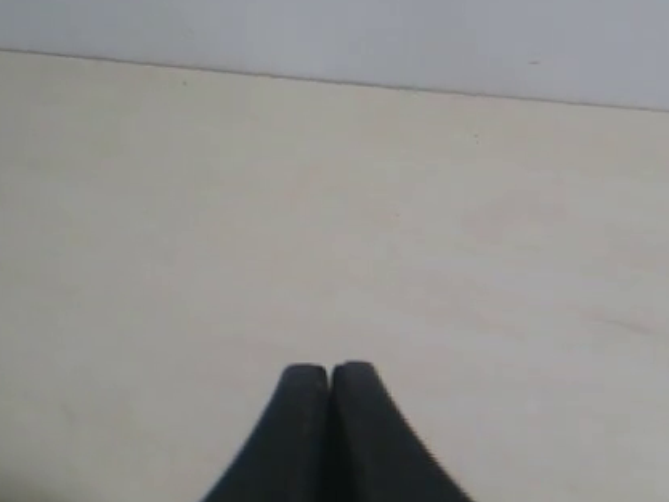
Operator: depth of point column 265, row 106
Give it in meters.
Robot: 0.598 meters
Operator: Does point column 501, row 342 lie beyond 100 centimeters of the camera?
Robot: Nope
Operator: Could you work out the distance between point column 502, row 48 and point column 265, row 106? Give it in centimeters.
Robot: 19.0 centimeters
